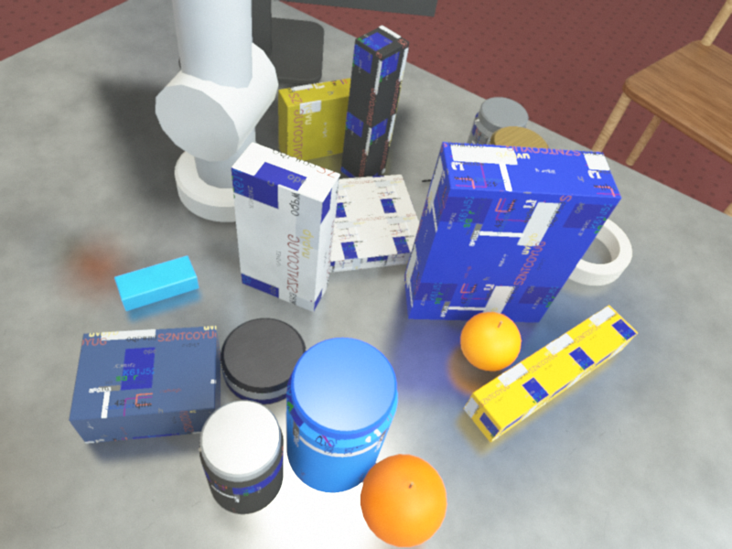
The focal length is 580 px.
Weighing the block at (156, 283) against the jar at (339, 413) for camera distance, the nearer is the jar.
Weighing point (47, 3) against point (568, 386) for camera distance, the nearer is point (568, 386).
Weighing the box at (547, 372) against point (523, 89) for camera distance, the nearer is the box at (547, 372).
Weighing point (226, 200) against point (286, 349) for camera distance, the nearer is point (286, 349).
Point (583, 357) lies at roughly 608 mm from the camera.
